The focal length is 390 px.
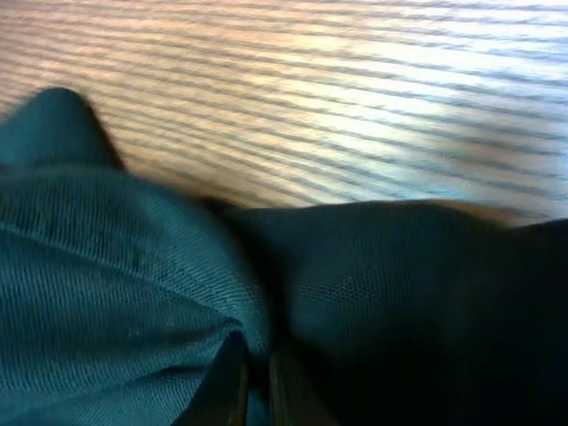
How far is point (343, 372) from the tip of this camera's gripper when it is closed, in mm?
22

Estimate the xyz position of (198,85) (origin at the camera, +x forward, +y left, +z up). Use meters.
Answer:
(0.136, 0.031, 0.046)

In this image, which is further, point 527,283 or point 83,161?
point 83,161

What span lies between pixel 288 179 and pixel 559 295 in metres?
0.073

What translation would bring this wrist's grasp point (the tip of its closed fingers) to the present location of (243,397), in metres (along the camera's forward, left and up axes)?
(-0.031, 0.000, 0.004)

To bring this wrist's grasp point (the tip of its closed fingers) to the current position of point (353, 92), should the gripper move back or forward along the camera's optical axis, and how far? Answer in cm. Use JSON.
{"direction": "forward", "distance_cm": 1.7}

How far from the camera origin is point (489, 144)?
3.85 inches

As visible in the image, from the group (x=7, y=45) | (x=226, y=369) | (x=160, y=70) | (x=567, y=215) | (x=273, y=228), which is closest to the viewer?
(x=226, y=369)

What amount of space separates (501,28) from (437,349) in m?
0.079

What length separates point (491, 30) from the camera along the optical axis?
0.097 metres

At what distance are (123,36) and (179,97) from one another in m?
0.041

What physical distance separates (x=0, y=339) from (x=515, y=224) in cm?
13.3

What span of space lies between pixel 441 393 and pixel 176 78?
0.129 m

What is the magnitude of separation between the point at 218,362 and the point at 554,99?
0.311 ft

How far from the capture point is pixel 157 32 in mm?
144

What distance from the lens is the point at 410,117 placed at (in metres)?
0.106

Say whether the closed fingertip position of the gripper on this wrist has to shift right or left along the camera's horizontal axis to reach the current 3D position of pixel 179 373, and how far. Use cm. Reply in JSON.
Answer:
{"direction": "left", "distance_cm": 2.2}

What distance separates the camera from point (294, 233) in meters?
0.111

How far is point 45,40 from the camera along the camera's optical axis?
0.174 m

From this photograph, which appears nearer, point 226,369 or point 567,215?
point 226,369

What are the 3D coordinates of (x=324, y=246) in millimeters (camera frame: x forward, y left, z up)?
(104, -11, -9)

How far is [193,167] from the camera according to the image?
13.7 cm

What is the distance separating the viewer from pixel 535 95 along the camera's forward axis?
0.094 meters

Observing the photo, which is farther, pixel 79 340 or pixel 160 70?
pixel 160 70

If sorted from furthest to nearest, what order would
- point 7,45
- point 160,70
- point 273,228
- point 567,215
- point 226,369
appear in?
1. point 7,45
2. point 160,70
3. point 273,228
4. point 567,215
5. point 226,369

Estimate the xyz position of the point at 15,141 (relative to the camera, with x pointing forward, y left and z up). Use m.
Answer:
(0.158, 0.117, 0.031)

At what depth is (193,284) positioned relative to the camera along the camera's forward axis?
0.326 ft
